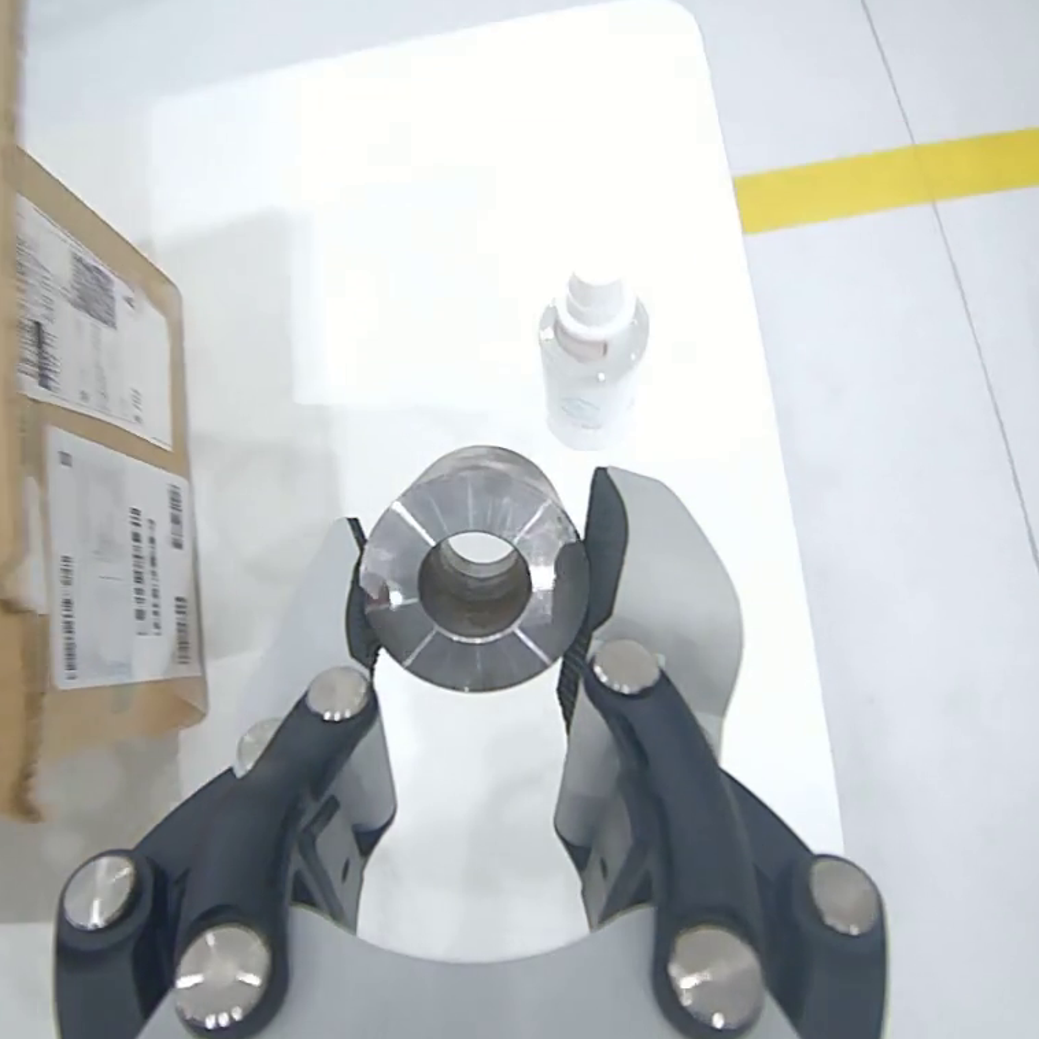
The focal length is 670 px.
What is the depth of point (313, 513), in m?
0.34
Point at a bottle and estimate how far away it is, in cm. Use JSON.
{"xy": [596, 326], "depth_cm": 21.2}
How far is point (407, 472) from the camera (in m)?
0.34
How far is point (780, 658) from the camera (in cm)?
30.3
